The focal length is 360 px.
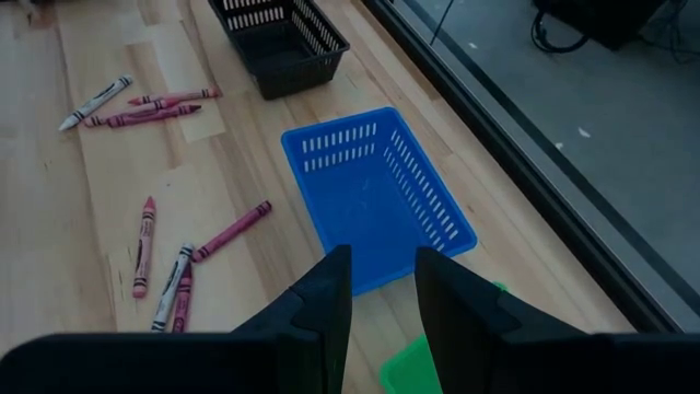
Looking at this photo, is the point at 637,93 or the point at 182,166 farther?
the point at 637,93

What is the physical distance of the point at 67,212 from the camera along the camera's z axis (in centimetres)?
31.1

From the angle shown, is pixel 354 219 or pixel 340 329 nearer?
pixel 340 329

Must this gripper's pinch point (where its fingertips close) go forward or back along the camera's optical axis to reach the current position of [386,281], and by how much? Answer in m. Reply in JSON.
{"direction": "forward", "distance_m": 0.143}

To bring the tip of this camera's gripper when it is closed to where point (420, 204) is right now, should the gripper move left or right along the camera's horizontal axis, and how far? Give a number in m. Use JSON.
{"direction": "right", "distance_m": 0.051}

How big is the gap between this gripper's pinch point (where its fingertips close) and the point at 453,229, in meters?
0.198

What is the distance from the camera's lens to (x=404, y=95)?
0.431m

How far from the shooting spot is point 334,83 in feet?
1.409

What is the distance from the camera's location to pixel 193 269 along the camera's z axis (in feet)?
0.973

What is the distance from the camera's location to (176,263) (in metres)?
0.292

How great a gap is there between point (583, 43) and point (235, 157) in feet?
7.510

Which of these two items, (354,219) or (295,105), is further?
(295,105)

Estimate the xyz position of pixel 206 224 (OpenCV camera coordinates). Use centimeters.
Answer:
(-13.1, 2.3, 31.8)

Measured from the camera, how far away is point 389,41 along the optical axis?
484 mm

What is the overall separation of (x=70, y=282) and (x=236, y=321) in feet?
0.449

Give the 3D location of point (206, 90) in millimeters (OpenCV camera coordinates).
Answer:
(-165, -122, 398)

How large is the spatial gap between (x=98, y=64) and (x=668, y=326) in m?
0.625

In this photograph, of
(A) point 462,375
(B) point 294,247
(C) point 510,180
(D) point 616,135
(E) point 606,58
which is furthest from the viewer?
(E) point 606,58

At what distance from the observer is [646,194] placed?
4.820ft

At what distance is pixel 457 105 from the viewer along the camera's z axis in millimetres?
419

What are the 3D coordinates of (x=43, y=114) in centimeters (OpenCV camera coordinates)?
(-31.8, -8.7, 36.2)

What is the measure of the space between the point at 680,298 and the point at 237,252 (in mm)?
1612

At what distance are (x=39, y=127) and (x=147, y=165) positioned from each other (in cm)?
12.1

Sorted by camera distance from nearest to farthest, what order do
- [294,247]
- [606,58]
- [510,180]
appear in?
[294,247] → [510,180] → [606,58]

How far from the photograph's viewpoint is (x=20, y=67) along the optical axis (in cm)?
39.1

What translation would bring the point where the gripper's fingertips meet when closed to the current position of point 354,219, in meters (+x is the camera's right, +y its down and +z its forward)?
(-0.009, 0.000, 0.227)

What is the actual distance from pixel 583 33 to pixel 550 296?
229.2cm
